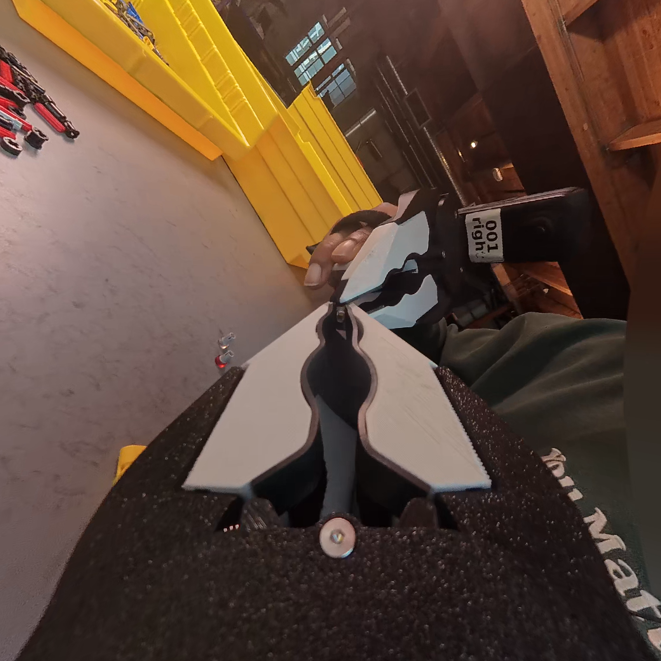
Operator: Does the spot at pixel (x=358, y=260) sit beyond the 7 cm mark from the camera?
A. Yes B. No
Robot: A
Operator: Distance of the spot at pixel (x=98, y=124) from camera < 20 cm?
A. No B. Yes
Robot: A
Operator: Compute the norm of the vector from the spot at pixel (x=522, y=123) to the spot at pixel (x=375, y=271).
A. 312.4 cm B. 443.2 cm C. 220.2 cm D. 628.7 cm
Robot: B
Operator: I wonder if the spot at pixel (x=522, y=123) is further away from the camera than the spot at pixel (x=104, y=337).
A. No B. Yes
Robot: B
